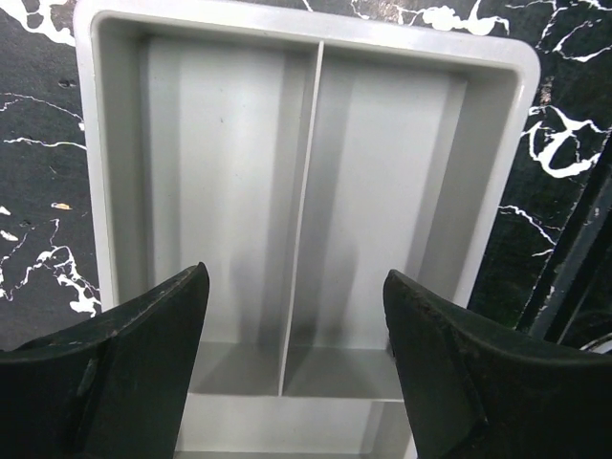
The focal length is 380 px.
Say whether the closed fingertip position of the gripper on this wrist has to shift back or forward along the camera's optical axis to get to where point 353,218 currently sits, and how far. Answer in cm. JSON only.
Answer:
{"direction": "forward", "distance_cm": 1.9}

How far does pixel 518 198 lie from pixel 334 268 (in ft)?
0.30

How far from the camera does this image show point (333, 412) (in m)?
0.21

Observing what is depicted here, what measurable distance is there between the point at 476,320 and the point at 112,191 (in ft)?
0.40

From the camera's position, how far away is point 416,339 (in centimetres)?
11.1

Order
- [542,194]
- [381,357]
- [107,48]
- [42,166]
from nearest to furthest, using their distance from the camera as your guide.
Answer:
[107,48] < [42,166] < [542,194] < [381,357]

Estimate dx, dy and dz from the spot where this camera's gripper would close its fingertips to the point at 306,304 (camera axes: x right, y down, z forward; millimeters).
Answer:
(5, 17, 35)

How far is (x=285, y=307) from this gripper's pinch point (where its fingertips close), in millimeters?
17

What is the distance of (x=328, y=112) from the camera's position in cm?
15.0

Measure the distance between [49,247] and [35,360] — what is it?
126mm

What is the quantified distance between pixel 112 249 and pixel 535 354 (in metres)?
0.13

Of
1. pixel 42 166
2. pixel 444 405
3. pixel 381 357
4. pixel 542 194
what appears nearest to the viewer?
pixel 444 405

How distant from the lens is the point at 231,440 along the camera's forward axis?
217 millimetres

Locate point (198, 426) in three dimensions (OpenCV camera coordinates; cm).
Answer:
(-5.7, 10.9, 21.0)

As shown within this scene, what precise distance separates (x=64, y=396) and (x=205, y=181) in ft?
0.35

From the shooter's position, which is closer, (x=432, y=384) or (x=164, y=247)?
(x=432, y=384)

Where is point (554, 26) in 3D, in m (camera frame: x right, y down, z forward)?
(0.100, -0.081, 0.146)

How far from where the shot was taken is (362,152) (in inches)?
6.19

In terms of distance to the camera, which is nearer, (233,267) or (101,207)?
(101,207)

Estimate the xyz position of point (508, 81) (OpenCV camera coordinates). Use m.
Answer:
(0.070, -0.050, 0.124)

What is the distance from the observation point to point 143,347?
9.2cm

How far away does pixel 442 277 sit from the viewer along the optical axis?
16.1 cm

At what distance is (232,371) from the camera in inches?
6.85

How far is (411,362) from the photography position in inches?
4.53

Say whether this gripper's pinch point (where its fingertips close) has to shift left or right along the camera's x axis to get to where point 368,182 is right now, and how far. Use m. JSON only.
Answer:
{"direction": "right", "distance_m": 0.032}

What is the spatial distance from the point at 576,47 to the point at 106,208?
0.625 feet

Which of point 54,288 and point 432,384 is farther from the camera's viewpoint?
point 54,288
